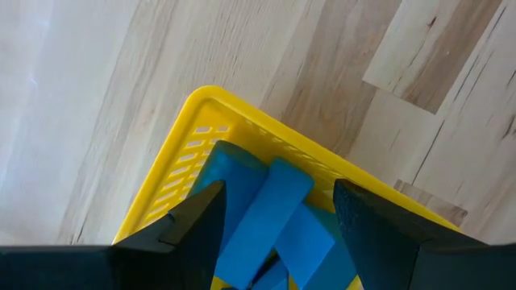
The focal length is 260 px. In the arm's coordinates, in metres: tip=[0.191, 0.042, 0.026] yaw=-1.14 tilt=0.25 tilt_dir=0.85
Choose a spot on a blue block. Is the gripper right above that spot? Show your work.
Blue block: at (287, 185)
Where the gripper would land: (284, 182)
Offset right in the picture ~ 0.001 m
Offset up in the picture ~ -0.002 m
Picture right, in the arm's axes = (cos(yaw), sin(yaw)) = (cos(-1.14), sin(-1.14)) = (0.418, -0.909)
Picture up, in the arm's axes = (-sin(yaw), cos(yaw)) = (0.909, 0.418)
Move = offset right * picture right + offset up * picture up = 0.001 * (0.418, -0.909) + (-0.002) * (0.909, 0.418) = (-0.001, -0.002) m
New position = tip + move = (0.191, 0.042) + (-0.001, -0.002) = (0.190, 0.040) m
Length of the move = sqrt((-0.001)**2 + (-0.002)**2) = 0.002 m
Lined up (within 0.02 m)? 0.002 < 0.02, so yes
